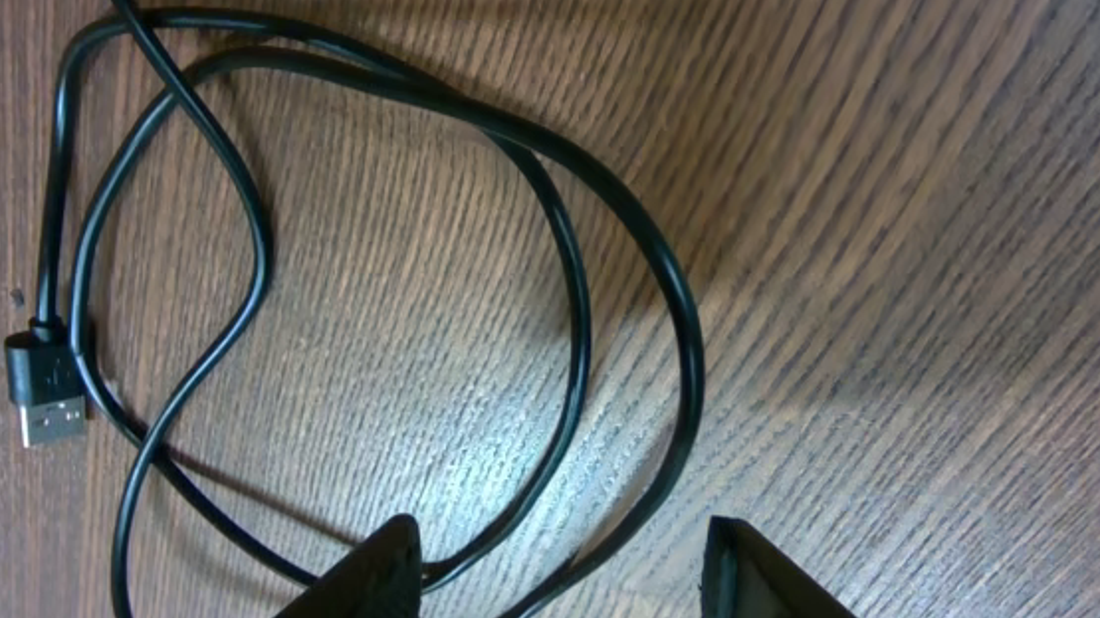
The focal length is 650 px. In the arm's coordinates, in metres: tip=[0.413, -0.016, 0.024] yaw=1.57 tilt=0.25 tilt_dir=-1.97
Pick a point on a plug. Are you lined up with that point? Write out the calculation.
Plug: pixel (44, 381)
Where the gripper would land: (613, 432)
Gap right in the picture ≈ -0.134 m
Gap up in the picture ≈ -0.001 m
Picture right, in the arm's axes = (cos(yaw), sin(yaw)) = (cos(1.57), sin(1.57)) = (0.001, 1.000)
Picture up, in the arm's axes = (-sin(yaw), cos(yaw)) = (-1.000, 0.001)
Move = gap right · picture right + gap up · picture up = -0.134 · (0.001, 1.000) + (-0.001) · (-1.000, 0.001) = (0.001, -0.134) m
Target = tip + move = (0.413, -0.016) + (0.001, -0.134) = (0.414, -0.150) m
Length of the move = √(0.001² + (-0.134)²) = 0.134 m
Lined up (within 0.02 m)? 0.134 ≥ 0.02, so no
